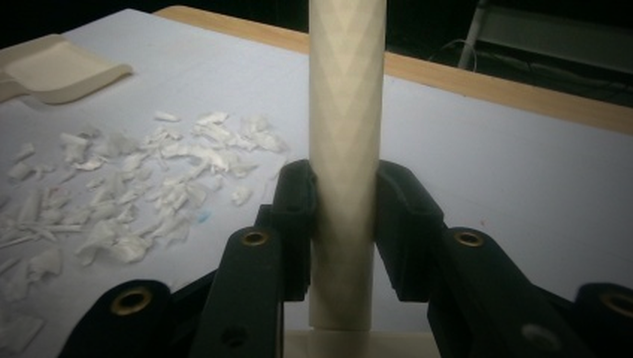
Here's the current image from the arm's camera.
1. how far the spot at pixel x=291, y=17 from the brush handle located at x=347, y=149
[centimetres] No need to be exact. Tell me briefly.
About 158 centimeters apart.
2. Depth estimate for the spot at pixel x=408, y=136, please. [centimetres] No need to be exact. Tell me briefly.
31 centimeters, roughly.
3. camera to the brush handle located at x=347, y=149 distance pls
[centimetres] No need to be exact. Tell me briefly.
The camera is 9 centimeters from the brush handle located at x=347, y=149.
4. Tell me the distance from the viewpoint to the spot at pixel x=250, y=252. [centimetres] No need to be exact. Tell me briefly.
About 7 centimeters.
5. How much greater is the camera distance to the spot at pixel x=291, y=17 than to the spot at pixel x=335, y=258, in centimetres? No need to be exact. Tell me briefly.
The gap is 139 centimeters.
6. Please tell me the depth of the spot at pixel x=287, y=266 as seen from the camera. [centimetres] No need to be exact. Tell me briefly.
I'd estimate 8 centimeters.
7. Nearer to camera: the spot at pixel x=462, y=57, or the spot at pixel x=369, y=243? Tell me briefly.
The spot at pixel x=369, y=243 is closest.
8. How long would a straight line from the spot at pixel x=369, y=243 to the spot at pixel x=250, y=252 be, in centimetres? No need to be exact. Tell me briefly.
They're about 4 centimeters apart.
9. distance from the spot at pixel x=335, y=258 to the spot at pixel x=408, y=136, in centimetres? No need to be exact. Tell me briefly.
approx 24 centimeters
